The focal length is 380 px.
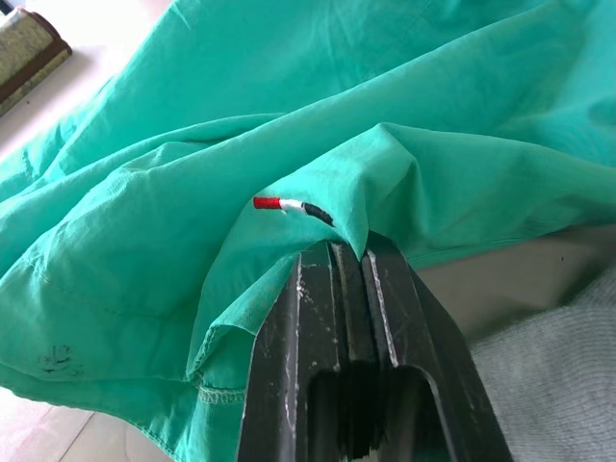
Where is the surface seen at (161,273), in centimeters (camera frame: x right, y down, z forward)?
(-4.2, 1.3, 10.9)

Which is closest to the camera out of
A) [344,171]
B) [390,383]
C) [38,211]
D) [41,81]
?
[390,383]

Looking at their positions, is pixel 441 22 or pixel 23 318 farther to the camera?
pixel 441 22

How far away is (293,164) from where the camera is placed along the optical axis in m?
0.112

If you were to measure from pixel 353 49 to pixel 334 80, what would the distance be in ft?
0.055

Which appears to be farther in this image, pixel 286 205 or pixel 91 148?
pixel 91 148

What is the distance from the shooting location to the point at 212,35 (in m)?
0.161

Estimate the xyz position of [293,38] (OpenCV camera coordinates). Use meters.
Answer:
(-0.007, -0.082, 0.165)

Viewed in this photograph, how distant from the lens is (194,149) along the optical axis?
0.124 meters

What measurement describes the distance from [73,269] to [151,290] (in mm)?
21

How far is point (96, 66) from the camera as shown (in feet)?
0.775

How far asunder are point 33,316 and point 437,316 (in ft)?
0.315

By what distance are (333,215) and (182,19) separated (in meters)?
0.131

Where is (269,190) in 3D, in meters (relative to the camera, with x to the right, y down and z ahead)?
(-0.011, -0.011, 0.106)

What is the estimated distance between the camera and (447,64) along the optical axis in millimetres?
126

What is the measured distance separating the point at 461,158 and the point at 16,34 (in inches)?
10.82

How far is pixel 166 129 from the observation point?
15.4 cm

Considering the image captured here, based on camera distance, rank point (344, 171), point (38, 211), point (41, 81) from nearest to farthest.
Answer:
point (344, 171), point (38, 211), point (41, 81)

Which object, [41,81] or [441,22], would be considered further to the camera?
[41,81]

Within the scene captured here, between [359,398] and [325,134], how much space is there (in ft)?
0.247

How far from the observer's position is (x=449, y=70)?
0.411 ft

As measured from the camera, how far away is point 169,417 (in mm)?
107

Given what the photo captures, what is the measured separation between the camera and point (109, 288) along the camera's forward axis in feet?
0.337
